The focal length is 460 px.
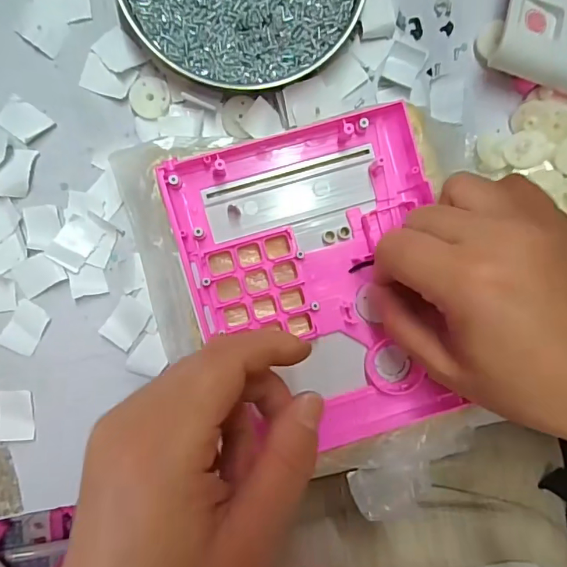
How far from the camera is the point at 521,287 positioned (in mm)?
171

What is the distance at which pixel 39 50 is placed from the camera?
26.3 centimetres

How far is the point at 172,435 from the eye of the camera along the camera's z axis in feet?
0.487

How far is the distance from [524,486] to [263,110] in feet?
1.168

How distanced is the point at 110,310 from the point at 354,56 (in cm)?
20.9

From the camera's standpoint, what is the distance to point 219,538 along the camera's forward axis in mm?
155

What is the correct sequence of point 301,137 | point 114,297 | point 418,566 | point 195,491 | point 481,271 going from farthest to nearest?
point 418,566 > point 114,297 > point 301,137 > point 481,271 > point 195,491

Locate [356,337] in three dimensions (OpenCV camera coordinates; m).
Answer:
(0.040, 0.030, 0.254)

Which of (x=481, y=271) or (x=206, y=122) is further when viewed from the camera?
(x=206, y=122)

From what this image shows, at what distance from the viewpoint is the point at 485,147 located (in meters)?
0.280

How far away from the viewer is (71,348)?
0.890ft

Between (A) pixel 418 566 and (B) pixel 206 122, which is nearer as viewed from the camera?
(B) pixel 206 122

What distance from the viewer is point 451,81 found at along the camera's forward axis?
28.3cm

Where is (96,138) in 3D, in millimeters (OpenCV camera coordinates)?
(-108, -84, 270)

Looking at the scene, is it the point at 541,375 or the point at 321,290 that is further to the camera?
the point at 321,290

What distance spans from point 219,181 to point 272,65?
74 mm

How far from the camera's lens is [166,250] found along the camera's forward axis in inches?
9.46

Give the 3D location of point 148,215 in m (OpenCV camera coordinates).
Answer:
(-0.069, -0.035, 0.239)

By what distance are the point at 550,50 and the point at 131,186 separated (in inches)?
9.53

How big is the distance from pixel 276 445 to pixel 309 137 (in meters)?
0.158

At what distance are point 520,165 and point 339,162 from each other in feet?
0.373

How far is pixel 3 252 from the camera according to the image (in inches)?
10.56

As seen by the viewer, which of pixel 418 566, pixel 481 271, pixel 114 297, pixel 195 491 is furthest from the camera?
pixel 418 566
